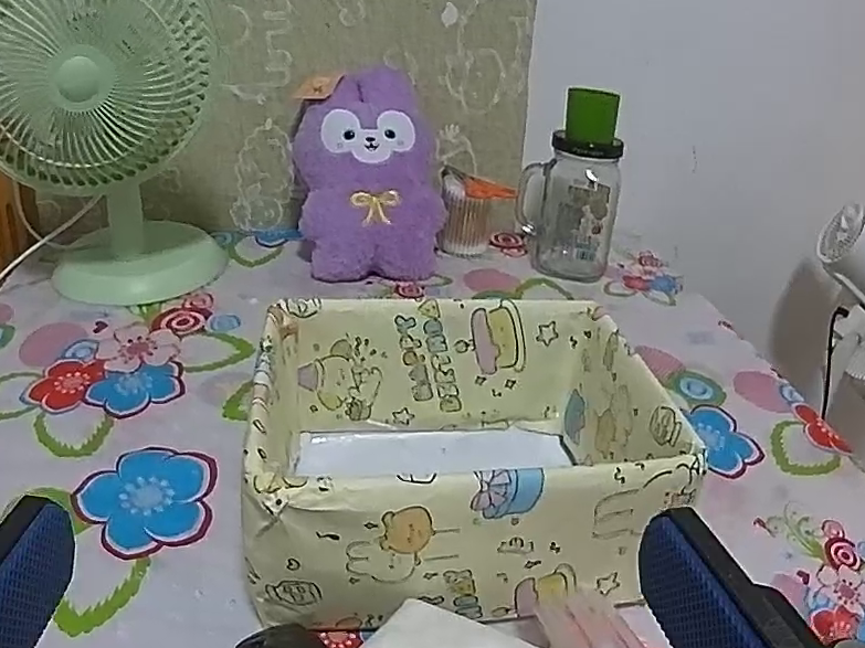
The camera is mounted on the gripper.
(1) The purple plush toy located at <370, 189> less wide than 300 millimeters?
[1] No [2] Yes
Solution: 2
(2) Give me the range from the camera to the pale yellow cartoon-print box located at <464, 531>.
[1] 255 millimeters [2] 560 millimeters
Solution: 1
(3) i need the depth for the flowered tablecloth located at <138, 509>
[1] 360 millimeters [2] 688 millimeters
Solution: 1
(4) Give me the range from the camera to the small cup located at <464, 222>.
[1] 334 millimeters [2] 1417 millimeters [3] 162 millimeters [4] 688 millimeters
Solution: 4
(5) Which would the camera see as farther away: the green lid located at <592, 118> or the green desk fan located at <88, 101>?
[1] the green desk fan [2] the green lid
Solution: 2
